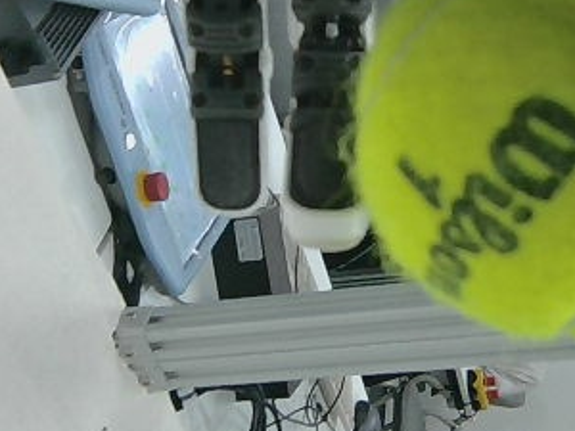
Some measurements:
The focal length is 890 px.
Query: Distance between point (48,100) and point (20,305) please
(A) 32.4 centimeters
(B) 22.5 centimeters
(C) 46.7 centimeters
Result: (B)
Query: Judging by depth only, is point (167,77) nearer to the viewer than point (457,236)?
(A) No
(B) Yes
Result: (A)
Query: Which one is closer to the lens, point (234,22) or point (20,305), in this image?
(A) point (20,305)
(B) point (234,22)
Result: (B)
